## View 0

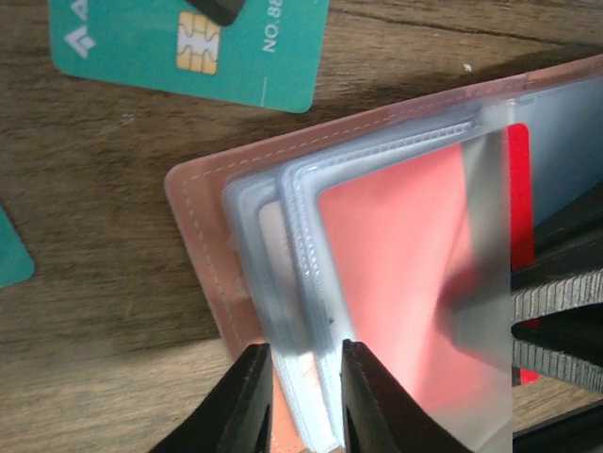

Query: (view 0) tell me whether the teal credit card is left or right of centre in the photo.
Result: Left
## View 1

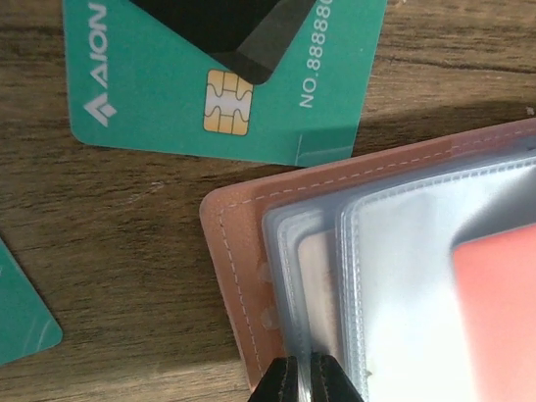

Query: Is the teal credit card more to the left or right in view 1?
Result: Left
